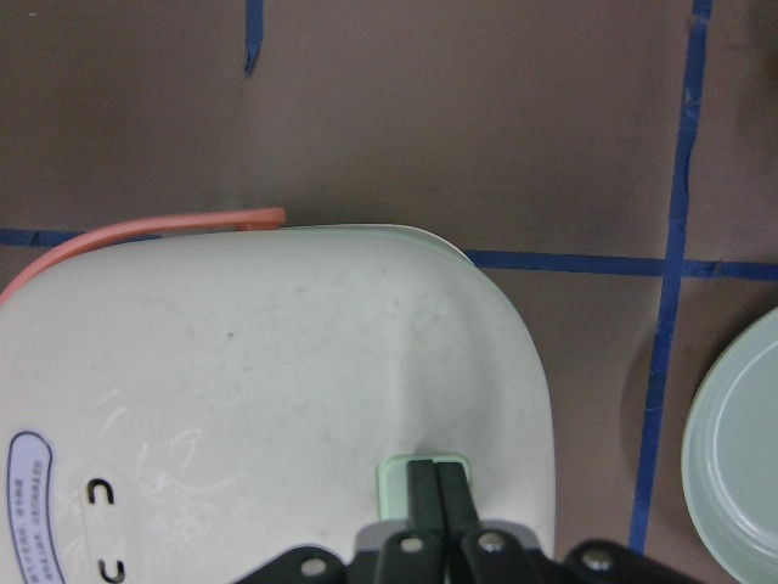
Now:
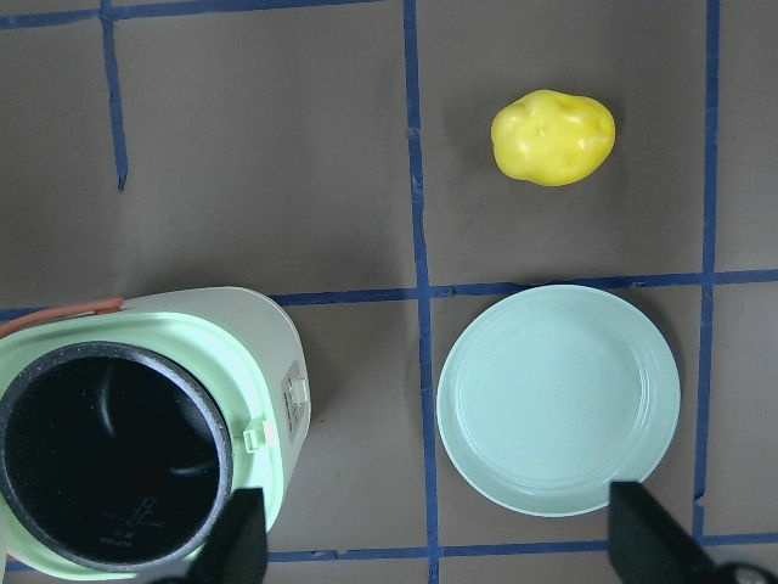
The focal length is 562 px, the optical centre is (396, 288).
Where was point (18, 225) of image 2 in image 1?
[95, 111]
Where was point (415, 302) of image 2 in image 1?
[658, 280]
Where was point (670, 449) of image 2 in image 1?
out of view
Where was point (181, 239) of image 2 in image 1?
[326, 152]
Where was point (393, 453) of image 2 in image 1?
[589, 495]
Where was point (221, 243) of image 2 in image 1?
[384, 165]
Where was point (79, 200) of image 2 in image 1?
[186, 81]
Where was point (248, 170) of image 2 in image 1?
[439, 59]
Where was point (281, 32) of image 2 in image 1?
out of view
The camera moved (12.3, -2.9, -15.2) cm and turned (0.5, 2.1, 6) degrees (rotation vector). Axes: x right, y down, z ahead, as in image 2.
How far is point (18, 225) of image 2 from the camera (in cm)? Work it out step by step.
In image 1: (95, 111)
Lens distortion: small
Corrected for the turn = (95, 111) rotated by (-0.5, -2.1, -6) degrees = (52, 147)
Parallax in y = 147 - 225 = -78 px
Pixels from centre = 147 - 288 = -141 px
Depth = (focal length · move down - pixels from centre · move ahead) / parallax = (562 · (-2.9) - (-141) · (-15.2)) / (-78) = (-1629.8 - 2143.2) / (-78) = -3773 / (-78) = 48.4 cm
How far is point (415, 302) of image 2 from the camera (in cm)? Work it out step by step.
In image 1: (658, 280)
Lens distortion: small
Corrected for the turn = (658, 280) rotated by (-0.5, -2.1, -6) degrees = (631, 259)
Parallax in x = 631 - 415 = 216 px
Pixels from centre = 631 - 396 = 235 px
Depth = (focal length · move right - pixels from centre · move ahead) / parallax = (562 · 12.3 - 235 · (-15.2)) / 216 = (6912.6 - (-3572)) / 216 = 10484.6 / 216 = 48.5 cm
